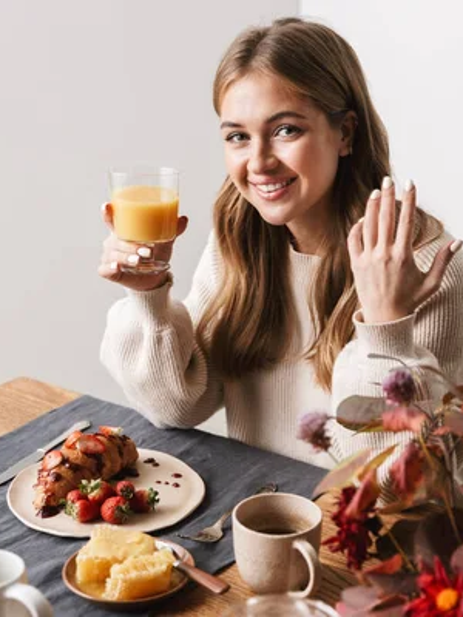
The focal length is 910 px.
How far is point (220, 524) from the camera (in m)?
1.143
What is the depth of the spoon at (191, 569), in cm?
103.6
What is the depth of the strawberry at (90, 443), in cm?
125.2
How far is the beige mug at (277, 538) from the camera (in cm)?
100.7
